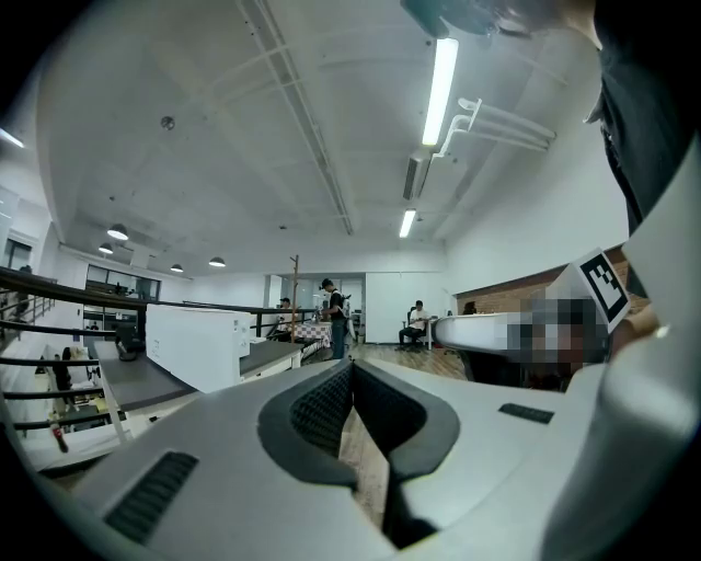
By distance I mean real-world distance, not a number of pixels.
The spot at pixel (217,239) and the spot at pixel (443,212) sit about 670.1 cm from each other.
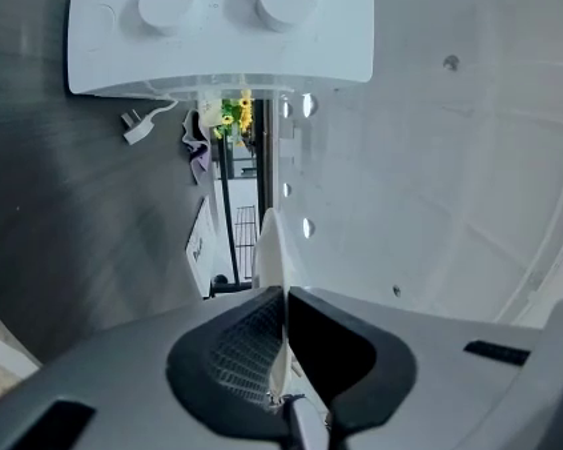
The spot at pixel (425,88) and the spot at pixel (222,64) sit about 349.5 cm from each other.
